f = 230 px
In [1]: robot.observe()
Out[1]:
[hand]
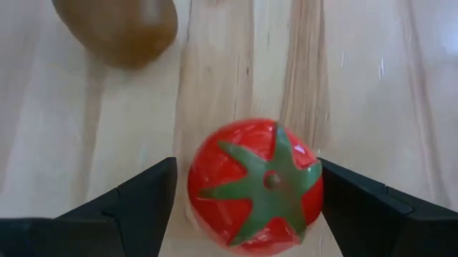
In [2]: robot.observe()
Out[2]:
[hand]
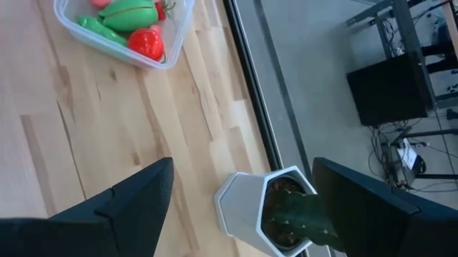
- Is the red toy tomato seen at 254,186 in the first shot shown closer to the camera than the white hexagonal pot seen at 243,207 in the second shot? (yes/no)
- Yes.
